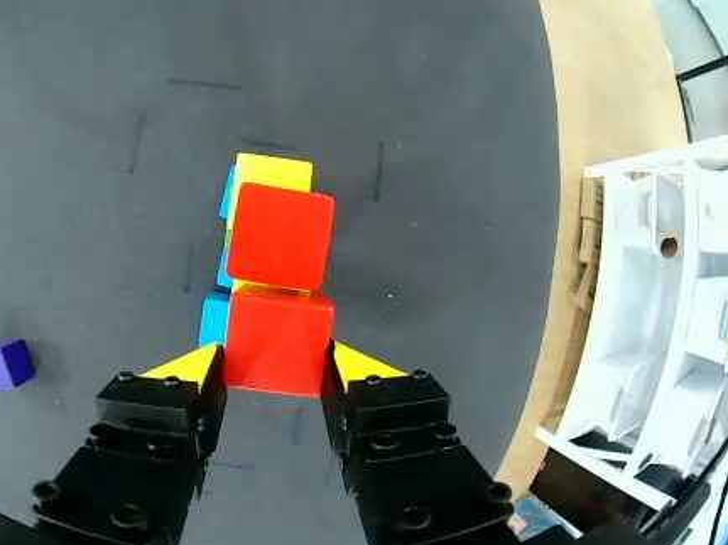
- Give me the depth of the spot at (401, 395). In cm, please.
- Its depth is about 8.1 centimetres.
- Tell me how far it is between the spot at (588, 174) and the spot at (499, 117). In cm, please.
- Straight line: 134.1 centimetres.
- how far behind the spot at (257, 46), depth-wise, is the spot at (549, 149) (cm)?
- About 8.5 centimetres.
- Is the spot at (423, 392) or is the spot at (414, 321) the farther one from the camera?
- It would be the spot at (414, 321).
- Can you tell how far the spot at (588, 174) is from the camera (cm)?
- It's 126.3 centimetres away.
